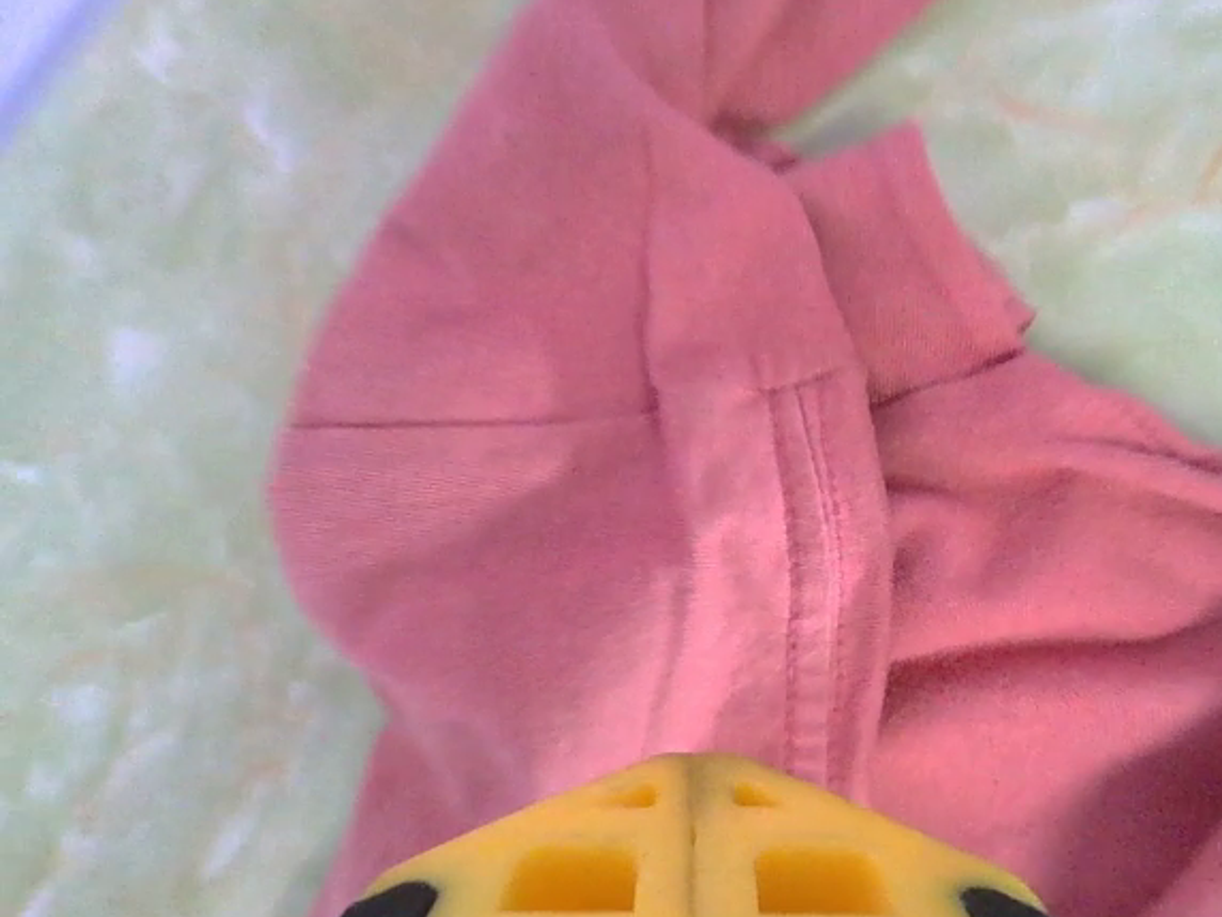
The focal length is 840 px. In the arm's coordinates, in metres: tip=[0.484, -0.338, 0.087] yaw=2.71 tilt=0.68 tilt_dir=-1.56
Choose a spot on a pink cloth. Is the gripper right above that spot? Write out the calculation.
Pink cloth: at (680, 449)
Going straight down, the gripper lands at: (774, 695)
Error right in the picture ≈ -0.014 m
Error up in the picture ≈ 0.038 m
Picture right, in the arm's axes = (cos(yaw), sin(yaw)) = (cos(2.71), sin(2.71)) = (-0.908, 0.418)
Picture up, in the arm's axes = (-sin(yaw), cos(yaw)) = (-0.418, -0.908)
Move = error right * picture right + error up * picture up = -0.014 * (-0.908, 0.418) + 0.038 * (-0.418, -0.908) = (-0.003, -0.040) m
Target = tip + move = (0.484, -0.338) + (-0.003, -0.040) = (0.481, -0.378) m
Distance to move = sqrt((-0.003)^2 + (-0.040)^2) = 0.040 m
Lined up (within 0.02 m)? 0.040 >= 0.02, so no
